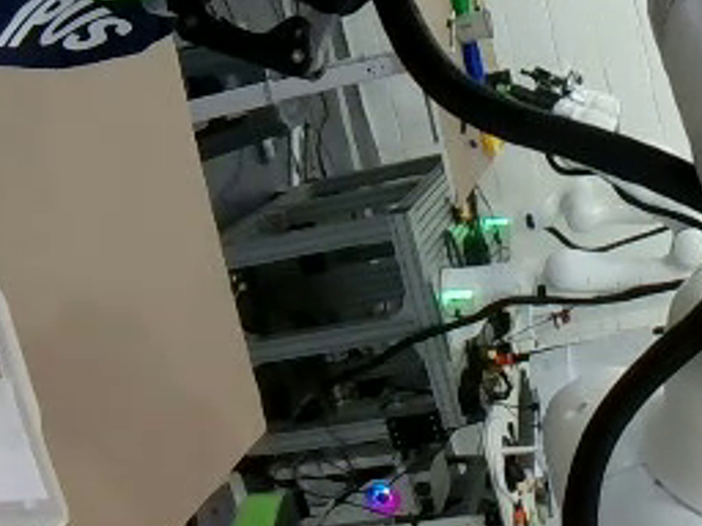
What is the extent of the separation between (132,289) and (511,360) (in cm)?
188.1

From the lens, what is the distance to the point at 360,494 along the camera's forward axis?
9.108ft

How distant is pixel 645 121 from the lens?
3.610 meters

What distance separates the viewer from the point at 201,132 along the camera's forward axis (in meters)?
2.738

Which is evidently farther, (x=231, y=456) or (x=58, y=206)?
(x=231, y=456)

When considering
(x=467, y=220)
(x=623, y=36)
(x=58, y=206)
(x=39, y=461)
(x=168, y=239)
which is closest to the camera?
(x=39, y=461)

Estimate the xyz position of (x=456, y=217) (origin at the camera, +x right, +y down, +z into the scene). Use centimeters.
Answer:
(27.5, -11.8, 260.0)

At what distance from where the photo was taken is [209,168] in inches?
115.04

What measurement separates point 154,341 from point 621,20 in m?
3.087

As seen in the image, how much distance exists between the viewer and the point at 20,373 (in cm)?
59.2

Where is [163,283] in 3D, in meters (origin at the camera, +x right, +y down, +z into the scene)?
(-0.180, 0.021, 0.942)

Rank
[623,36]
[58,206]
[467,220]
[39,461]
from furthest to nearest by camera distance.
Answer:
[623,36]
[467,220]
[58,206]
[39,461]

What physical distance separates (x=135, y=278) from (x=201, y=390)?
14.6 cm

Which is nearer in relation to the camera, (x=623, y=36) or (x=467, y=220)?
(x=467, y=220)

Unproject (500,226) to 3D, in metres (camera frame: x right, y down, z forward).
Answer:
(0.415, -0.102, 2.759)

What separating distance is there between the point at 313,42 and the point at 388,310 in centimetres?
222.1

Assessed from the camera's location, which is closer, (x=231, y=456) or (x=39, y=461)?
(x=39, y=461)

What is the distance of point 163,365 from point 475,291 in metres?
1.665

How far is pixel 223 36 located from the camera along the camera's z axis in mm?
395

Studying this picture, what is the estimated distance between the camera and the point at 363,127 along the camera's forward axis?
12.913 feet

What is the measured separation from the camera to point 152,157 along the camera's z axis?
3.132 feet

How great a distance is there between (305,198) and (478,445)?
2.899 feet

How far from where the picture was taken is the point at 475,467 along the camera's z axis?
106.09 inches
